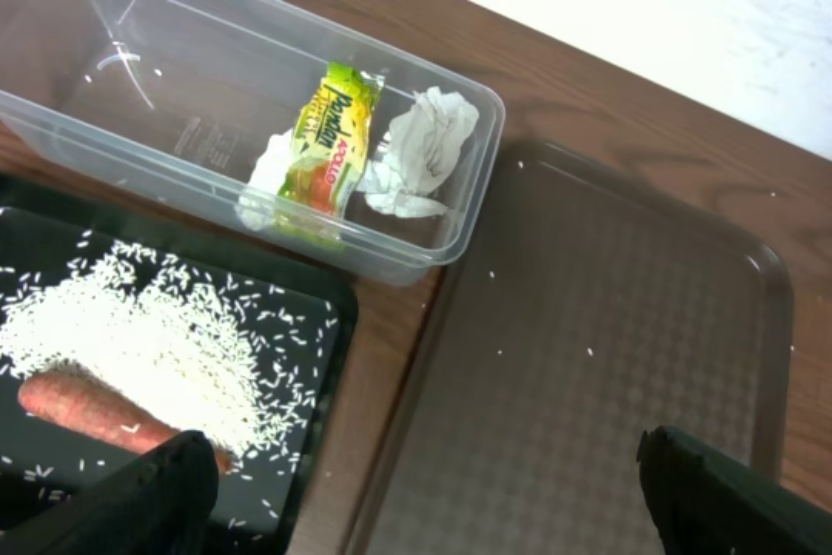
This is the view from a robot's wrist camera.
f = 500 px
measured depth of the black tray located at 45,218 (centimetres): 34.4
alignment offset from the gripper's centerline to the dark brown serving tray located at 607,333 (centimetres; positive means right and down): [14.9, 14.7]
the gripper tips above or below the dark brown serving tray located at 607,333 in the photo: below
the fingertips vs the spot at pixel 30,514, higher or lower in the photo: higher
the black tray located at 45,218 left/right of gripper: left
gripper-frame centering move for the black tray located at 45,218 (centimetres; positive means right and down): [-26.3, 4.1]
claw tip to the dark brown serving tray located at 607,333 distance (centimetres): 34.6
